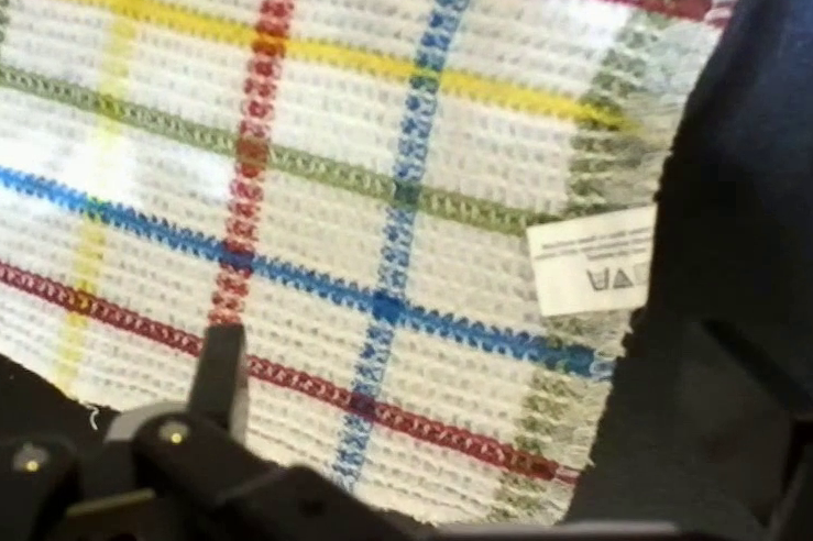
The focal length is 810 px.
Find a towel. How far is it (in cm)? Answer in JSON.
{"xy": [134, 111], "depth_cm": 22.0}
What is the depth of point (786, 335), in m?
0.185
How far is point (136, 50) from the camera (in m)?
0.216
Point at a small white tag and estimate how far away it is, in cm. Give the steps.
Location: (590, 252)
Opposite edges: (534, 275), (651, 255)
Span in pixels = sqrt((651 - 534)**2 + (275 - 255)**2) = 119 px
Actual span ~ 2.6 cm
Distance from the camera = focal length * actual span / span in pixels = 810 * 2.6 / 119 = 17.7 cm
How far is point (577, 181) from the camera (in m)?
0.190
